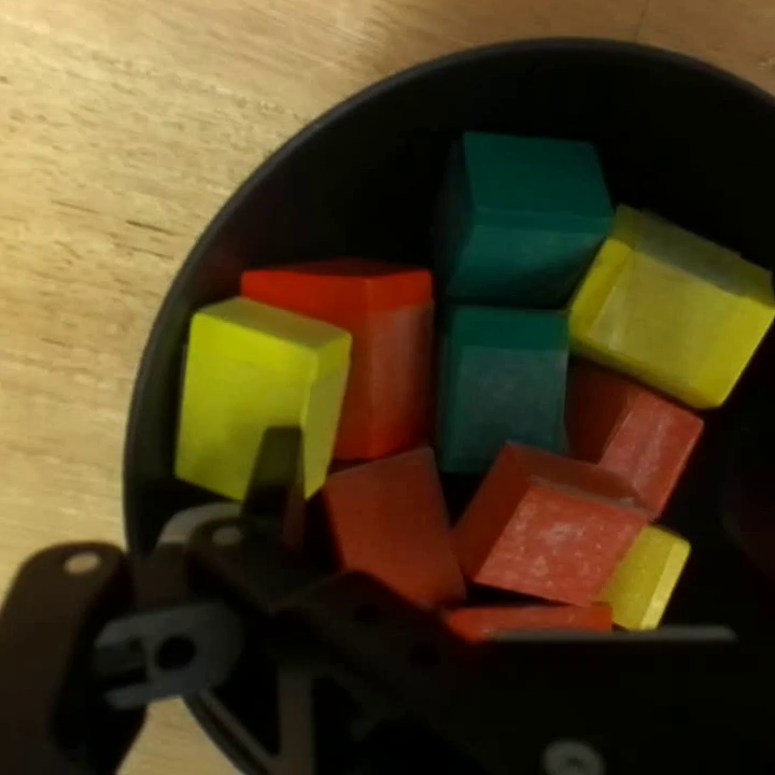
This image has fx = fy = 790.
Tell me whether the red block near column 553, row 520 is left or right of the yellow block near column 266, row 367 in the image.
right
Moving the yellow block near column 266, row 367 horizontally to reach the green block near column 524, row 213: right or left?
right
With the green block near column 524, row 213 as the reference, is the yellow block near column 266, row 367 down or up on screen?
down
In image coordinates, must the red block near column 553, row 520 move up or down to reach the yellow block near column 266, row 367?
up
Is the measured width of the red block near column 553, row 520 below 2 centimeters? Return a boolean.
false
